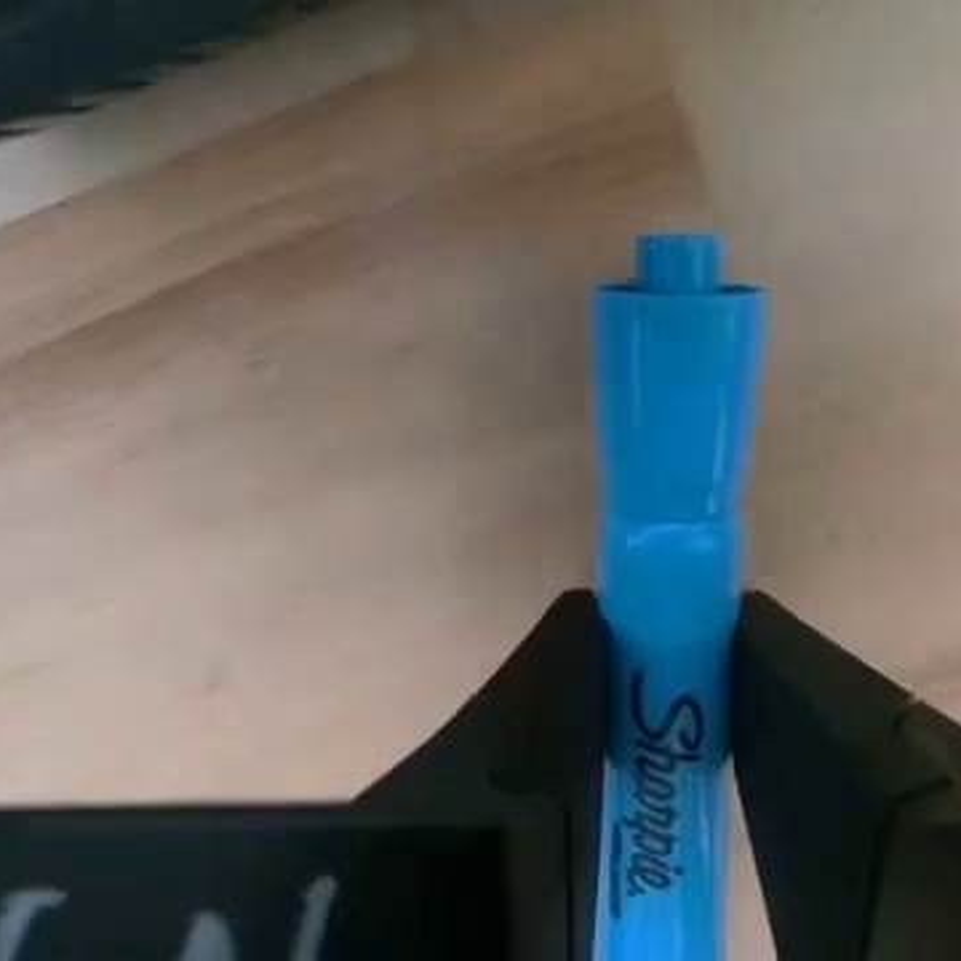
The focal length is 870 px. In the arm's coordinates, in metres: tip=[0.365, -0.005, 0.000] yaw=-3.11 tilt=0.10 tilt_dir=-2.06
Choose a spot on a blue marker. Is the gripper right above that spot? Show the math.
Blue marker: at (671, 439)
Spot straight below the gripper: (671, 638)
Offset right in the image ≈ -0.002 m
Offset up in the image ≈ 0.029 m
Image right, in the arm's axes = (cos(yaw), sin(yaw)) = (cos(-3.11), sin(-3.11)) = (-1.000, -0.032)
Image up, in the arm's axes = (-sin(yaw), cos(yaw)) = (0.032, -1.000)
Move = offset right * image right + offset up * image up = -0.002 * (-1.000, -0.032) + 0.029 * (0.032, -1.000) = (0.003, -0.029) m
Goal = tip + move = (0.365, -0.005) + (0.003, -0.029) = (0.368, -0.034) m
Length of the move = sqrt(0.003^2 + (-0.029)^2) = 0.029 m
Lined up (within 0.02 m)? 0.029 >= 0.02, so no
